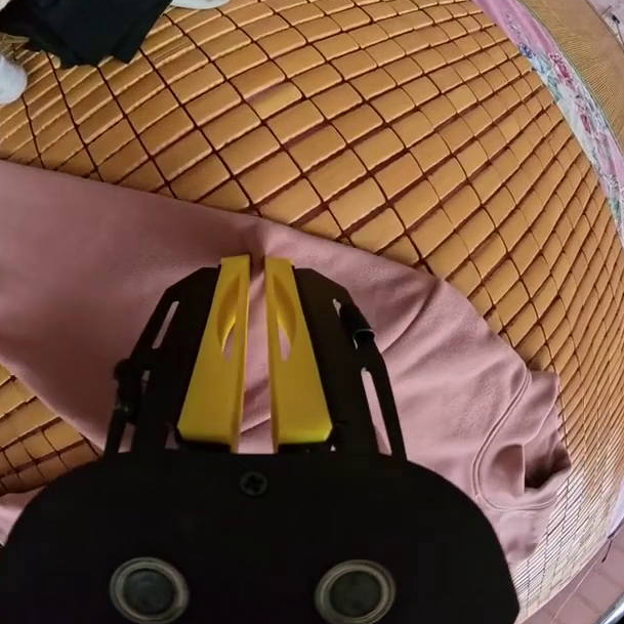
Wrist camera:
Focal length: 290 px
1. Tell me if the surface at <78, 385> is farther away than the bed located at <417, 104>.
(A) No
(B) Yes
A
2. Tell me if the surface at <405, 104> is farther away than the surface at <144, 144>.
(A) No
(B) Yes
B
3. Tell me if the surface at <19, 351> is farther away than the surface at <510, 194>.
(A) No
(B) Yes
A
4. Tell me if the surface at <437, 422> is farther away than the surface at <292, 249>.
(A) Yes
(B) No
A
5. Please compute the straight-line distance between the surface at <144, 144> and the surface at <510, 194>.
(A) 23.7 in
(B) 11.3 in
B
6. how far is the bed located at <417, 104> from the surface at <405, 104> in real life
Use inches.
0.5 in
